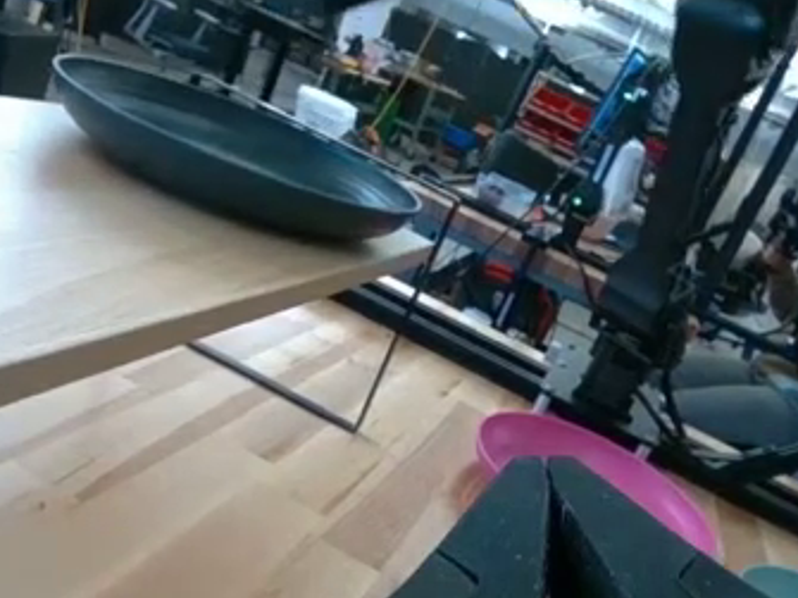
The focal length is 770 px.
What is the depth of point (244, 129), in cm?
46.2
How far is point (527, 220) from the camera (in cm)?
203.7
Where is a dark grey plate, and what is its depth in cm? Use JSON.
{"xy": [177, 156], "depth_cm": 32.4}
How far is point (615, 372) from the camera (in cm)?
74.6
